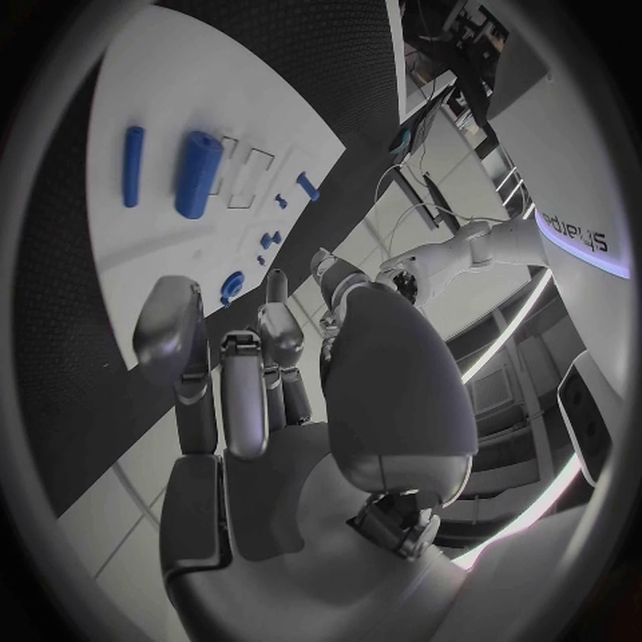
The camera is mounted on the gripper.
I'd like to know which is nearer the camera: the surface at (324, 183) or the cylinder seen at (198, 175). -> cylinder seen at (198, 175)
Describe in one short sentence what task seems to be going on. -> A robot seems to be getting ready to handle or assemble the blue parts on the table.
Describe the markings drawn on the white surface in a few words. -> Thin dark rectangular outlines
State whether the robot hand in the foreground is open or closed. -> Open, holding nothing visible
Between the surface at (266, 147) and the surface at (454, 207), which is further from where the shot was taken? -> surface at (454, 207)
